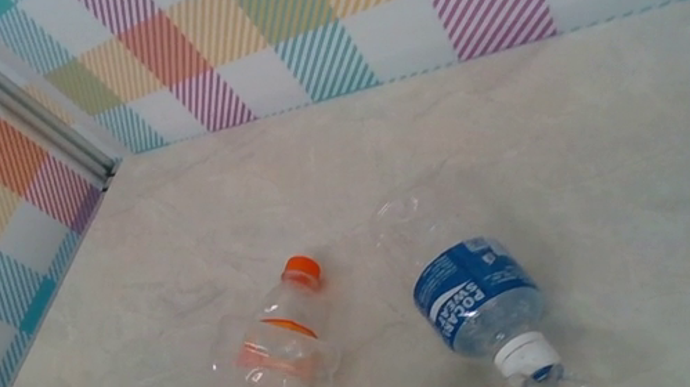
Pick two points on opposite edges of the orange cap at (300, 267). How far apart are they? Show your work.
Physical span ≈ 2.9 cm
Edge pixels: (285, 265), (319, 271)
Span in pixels = √((319 − 285)² + (271 − 265)²) = 35 px
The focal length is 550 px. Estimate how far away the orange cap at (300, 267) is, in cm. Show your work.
Depth = focal length × physical span / span in pixels = 550 × 2.9 / 35 = 45.6 cm
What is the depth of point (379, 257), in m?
0.45
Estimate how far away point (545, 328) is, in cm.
34.0
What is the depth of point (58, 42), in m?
0.68
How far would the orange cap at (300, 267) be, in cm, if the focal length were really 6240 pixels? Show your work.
Depth = focal length × physical span / span in pixels = 6240 × 2.9 / 35 = 517.0 cm
